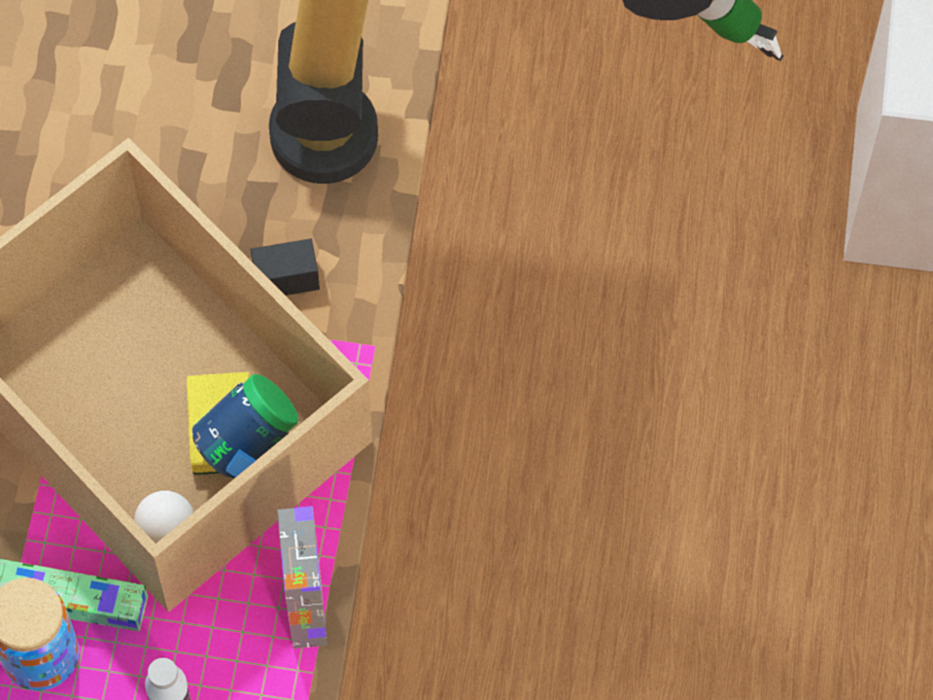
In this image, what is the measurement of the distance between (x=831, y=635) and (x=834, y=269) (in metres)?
0.57

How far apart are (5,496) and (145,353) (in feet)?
0.75

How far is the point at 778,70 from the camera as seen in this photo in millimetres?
4569

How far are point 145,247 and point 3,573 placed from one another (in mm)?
435

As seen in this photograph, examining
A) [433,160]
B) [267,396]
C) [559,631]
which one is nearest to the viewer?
[267,396]

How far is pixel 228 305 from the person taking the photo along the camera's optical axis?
3.45m

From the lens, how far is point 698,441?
4316 millimetres

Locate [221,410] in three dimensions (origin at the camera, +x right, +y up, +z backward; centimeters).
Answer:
(-26.6, -6.6, -326.8)

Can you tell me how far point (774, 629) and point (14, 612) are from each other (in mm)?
1386

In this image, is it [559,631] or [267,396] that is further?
[559,631]

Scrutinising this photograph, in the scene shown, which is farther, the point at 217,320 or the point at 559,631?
the point at 559,631

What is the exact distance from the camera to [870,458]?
14.130ft

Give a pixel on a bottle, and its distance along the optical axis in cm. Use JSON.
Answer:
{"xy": [166, 682], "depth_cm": 313.2}

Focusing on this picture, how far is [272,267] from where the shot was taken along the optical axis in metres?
3.42

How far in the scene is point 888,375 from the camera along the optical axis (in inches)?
171.67

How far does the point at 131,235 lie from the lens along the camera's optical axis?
11.445 feet

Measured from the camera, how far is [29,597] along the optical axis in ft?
10.37

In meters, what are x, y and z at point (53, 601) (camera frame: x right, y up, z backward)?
(-0.432, -0.263, -3.159)

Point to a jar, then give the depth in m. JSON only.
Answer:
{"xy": [36, 635], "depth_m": 3.144}
